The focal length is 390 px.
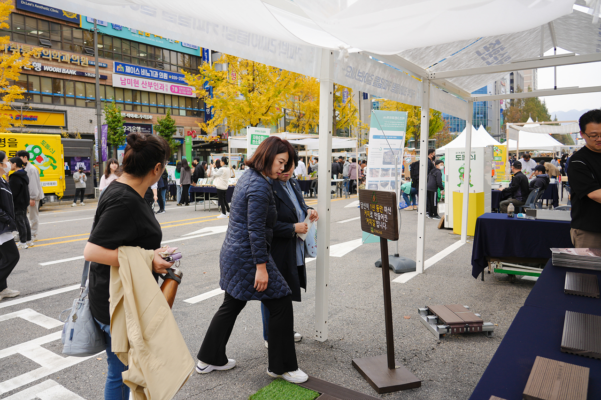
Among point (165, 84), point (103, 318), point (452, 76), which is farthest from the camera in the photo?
point (165, 84)

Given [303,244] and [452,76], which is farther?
[452,76]

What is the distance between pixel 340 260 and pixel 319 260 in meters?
3.44

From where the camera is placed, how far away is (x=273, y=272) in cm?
292

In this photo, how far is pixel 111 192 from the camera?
199 centimetres

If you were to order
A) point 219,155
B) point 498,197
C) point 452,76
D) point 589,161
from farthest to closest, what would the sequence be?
point 219,155 > point 498,197 > point 452,76 > point 589,161

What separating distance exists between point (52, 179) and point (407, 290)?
1595 centimetres

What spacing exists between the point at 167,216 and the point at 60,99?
80.8 feet

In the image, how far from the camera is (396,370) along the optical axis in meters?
3.14

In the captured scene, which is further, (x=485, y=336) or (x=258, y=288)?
(x=485, y=336)

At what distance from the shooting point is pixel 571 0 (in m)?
2.37

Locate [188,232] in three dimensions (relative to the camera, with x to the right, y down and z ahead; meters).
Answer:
(-2.87, 0.84, 9.96)

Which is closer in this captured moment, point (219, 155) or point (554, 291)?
point (554, 291)

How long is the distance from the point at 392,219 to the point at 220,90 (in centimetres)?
1860

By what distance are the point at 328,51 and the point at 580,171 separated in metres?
2.45

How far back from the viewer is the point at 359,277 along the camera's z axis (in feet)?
19.6

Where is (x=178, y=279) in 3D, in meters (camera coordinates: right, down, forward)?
(-0.67, 0.44, 2.14)

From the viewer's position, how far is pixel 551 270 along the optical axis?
2855 mm

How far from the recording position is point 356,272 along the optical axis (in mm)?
6270

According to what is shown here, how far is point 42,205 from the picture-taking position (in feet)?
52.4

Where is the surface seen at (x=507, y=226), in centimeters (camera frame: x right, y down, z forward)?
(295, 38, 551)

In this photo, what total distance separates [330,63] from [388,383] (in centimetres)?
276

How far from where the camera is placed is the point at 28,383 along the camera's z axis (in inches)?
122
